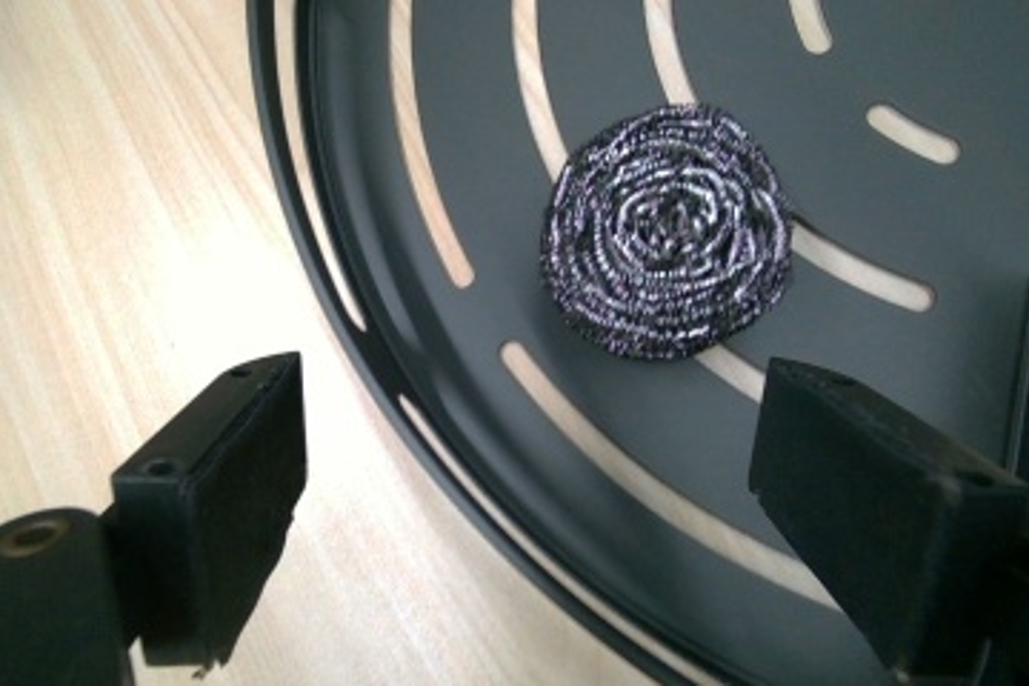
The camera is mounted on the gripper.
(1) What gripper opening do I need for the round shiny scrubber near (667, 227)?
Solution: around 5.8 centimeters
(2) Checking: how far is the round shiny scrubber near (667, 227) from my camera right now?
Solution: around 14.1 centimeters
